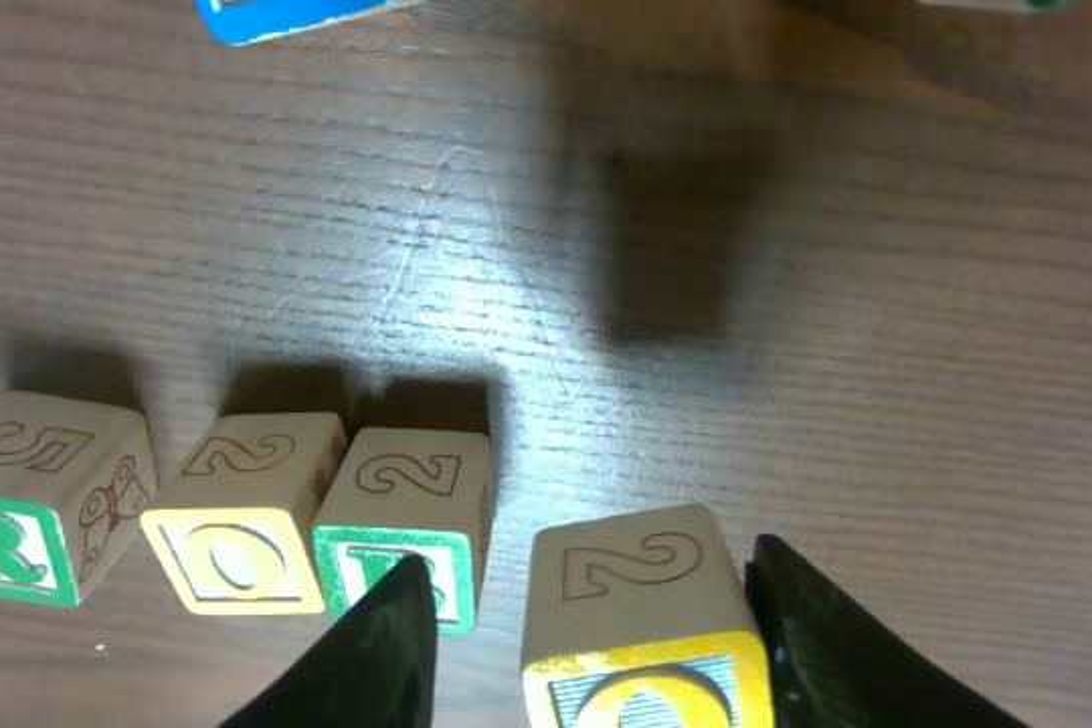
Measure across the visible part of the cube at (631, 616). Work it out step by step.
Real span ≈ 3.0 cm
Edge pixels: (526, 616), (751, 616)
Span in the image = 751 - 526 = 225 px
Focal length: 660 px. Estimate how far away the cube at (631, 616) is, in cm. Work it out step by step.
Distance from the camera = focal length × real span / span in the image = 660 × 3.0 / 225 = 8.8 cm
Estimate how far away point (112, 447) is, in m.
0.137
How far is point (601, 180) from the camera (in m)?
0.117
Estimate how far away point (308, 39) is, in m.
0.106
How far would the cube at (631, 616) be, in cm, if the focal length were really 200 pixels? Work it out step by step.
Distance from the camera = focal length × real span / span in the image = 200 × 3.0 / 225 = 2.7 cm
